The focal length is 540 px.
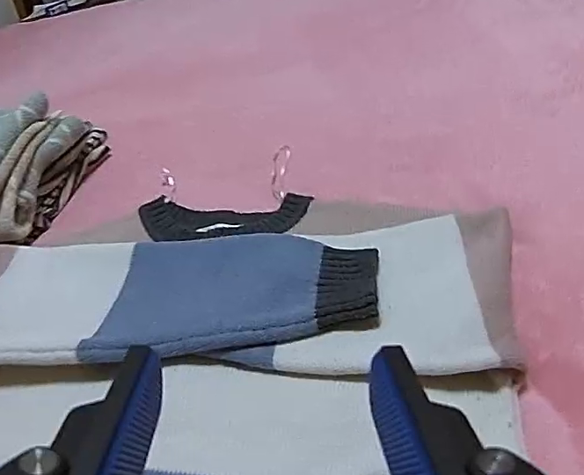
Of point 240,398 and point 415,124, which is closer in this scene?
point 240,398

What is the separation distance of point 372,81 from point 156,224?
1.213 feet

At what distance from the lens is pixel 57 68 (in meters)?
1.175

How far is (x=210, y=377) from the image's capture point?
1.216ft

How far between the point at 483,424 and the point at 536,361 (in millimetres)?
66

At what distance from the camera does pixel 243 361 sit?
37.5 cm

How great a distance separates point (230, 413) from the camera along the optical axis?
13.48 inches

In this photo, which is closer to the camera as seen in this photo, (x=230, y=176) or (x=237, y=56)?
(x=230, y=176)

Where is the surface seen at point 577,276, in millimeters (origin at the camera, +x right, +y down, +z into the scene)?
(222, 32, 376)

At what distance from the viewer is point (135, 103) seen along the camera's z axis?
33.10 inches

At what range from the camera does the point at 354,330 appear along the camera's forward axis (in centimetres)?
38.2

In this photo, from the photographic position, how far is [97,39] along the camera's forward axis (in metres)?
1.311

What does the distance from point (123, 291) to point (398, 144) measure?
0.324 m

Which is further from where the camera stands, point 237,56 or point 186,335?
point 237,56

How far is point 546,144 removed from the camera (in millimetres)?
513

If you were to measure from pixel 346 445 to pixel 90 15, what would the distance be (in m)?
1.679

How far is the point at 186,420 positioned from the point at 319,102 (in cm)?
47.5

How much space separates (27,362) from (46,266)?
0.123 m

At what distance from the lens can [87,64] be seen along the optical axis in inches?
44.60

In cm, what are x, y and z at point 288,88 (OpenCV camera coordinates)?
(-0.5, -21.2, 75.0)

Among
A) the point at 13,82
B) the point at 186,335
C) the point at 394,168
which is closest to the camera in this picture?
the point at 186,335

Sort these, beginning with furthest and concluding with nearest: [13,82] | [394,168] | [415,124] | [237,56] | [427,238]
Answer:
1. [13,82]
2. [237,56]
3. [415,124]
4. [394,168]
5. [427,238]

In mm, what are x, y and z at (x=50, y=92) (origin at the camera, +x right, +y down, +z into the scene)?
(-503, -301, 1018)
